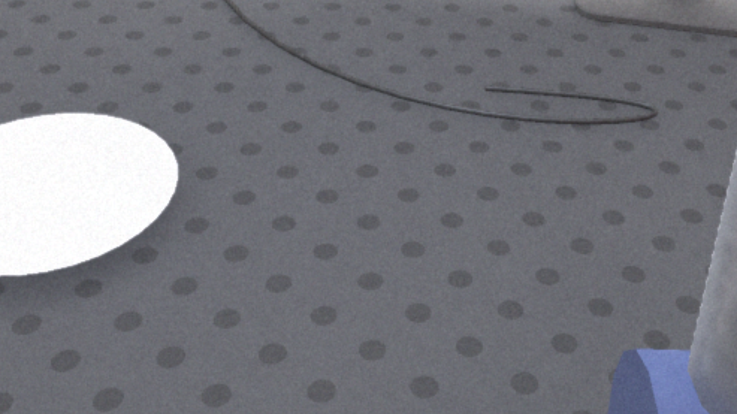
In the depth comparison of point (42,129) and point (172,413), the closer one is point (172,413).
The plate at (38,195) lies at a distance from point (417,329) of about 0.309m.
The plate at (38,195) sits 0.706m from the camera.
The distance from the camera to point (32,94) comes out to 0.819m.
Point (417,329) sits 0.603m from the camera.
Point (39,159) has a depth from the camera of 0.738m.
As the crow flies, point (32,94) to point (193,156) is 0.174m.
